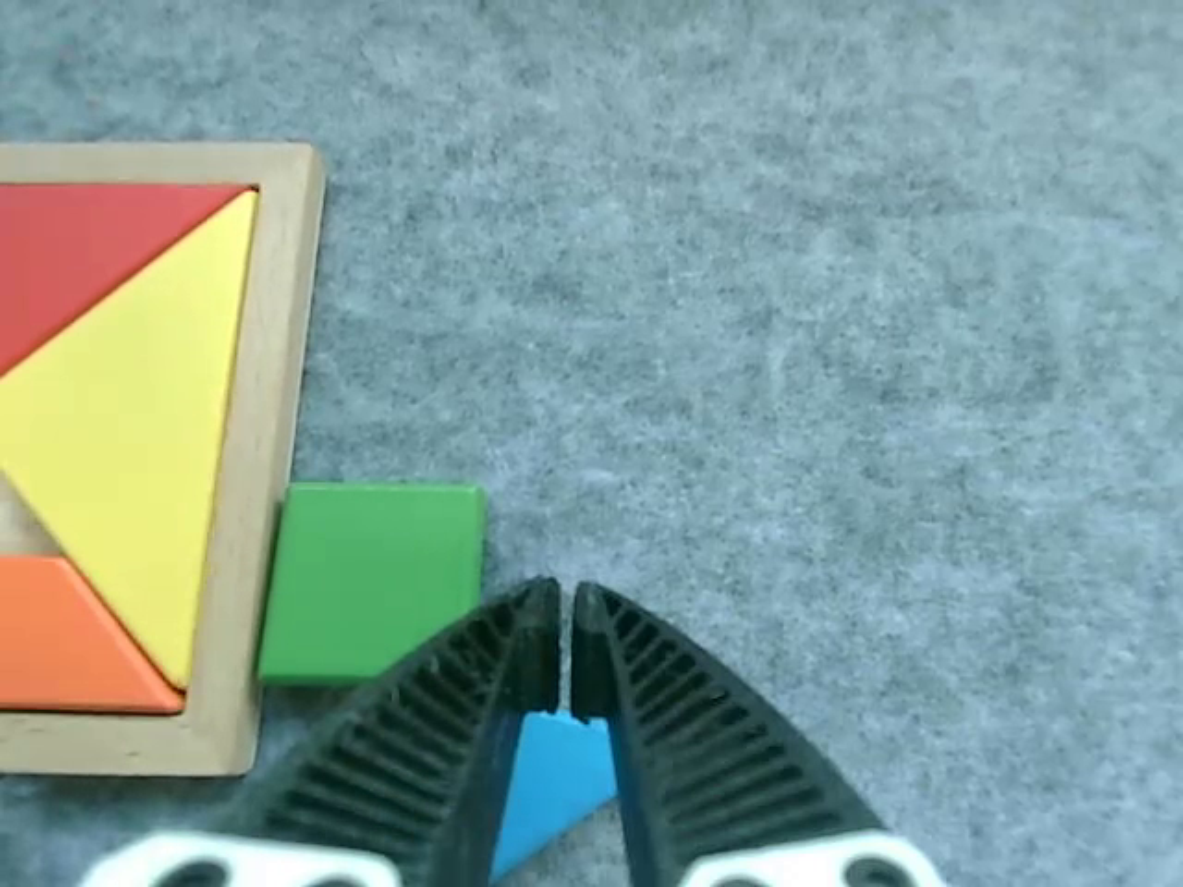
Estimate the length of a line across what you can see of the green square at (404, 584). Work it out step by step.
Physical span ≈ 3.6 cm
Opposite edges: (270, 583), (479, 586)
Apparent span = √((479 - 270)² + (586 - 583)²) = 209 px
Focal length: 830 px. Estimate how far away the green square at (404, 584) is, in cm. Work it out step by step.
Depth = focal length · physical span / apparent span = 830 · 3.6 / 209 = 14.3 cm
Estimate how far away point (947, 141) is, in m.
0.18
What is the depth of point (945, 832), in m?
0.14
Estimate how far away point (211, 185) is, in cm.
16.8
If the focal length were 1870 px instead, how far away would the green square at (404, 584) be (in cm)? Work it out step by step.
Depth = focal length · physical span / apparent span = 1870 · 3.6 / 209 = 32.2 cm
